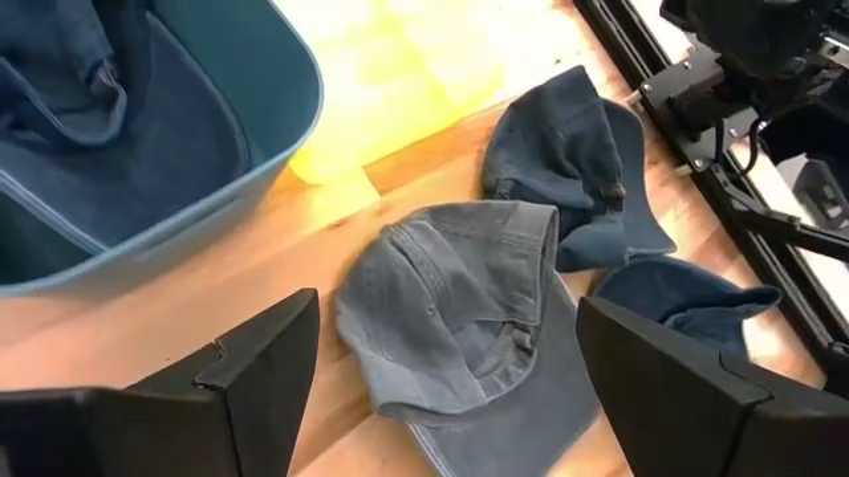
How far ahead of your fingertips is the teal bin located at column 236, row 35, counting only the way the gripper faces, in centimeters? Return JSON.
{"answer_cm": 19.4}
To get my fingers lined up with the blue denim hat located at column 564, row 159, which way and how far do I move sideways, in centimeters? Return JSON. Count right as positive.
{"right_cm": 11.9}
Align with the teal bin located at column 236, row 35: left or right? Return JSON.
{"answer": "left"}
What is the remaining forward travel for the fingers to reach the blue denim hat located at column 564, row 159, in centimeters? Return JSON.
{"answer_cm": 31.6}
